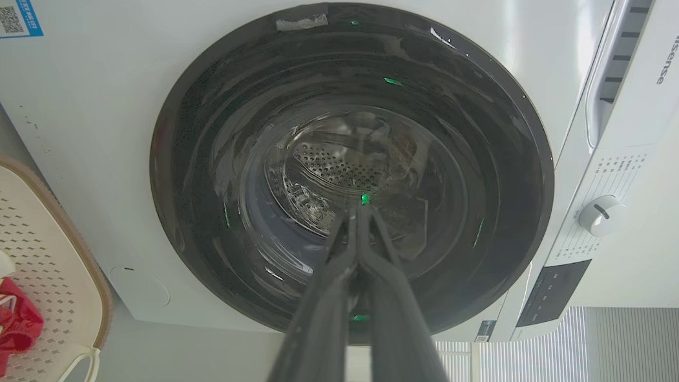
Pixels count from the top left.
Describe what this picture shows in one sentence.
A gripper points at the closed, dark-rimmed round door of a white Hisense front-loading washing machine, with a pale perforated basket holding something red at the left edge.
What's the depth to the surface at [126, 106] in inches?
16 inches
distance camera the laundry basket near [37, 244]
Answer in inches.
16 inches
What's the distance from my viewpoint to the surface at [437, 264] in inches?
18 inches
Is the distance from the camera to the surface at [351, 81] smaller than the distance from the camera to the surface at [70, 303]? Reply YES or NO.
YES
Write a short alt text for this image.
Gripper in front of a white front-loading washing machine beside a laundry basket.
